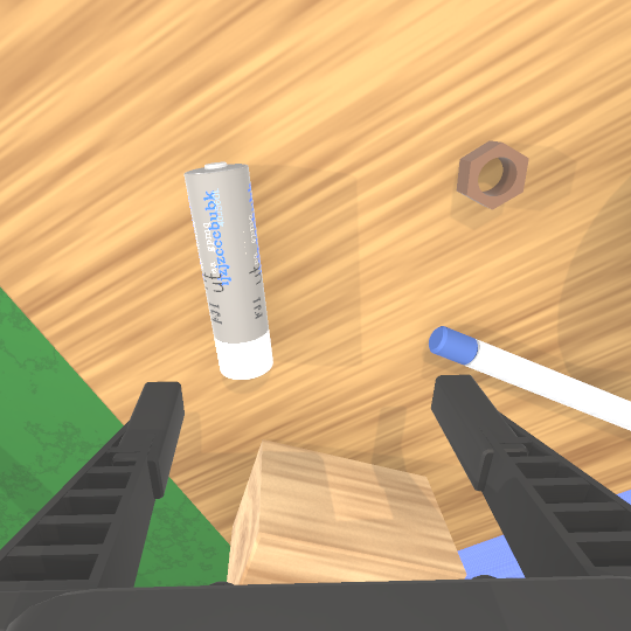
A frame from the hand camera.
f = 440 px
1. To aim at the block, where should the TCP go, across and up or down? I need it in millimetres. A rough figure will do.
right: 12, down: 55
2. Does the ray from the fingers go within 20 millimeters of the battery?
no
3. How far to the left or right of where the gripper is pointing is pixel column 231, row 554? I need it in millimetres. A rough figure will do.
left: 25
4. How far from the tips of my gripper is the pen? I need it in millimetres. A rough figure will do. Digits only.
96
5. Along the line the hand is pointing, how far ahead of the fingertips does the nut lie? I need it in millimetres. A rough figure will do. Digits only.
34
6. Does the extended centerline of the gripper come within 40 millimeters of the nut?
no
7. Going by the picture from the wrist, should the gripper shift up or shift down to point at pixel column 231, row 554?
down
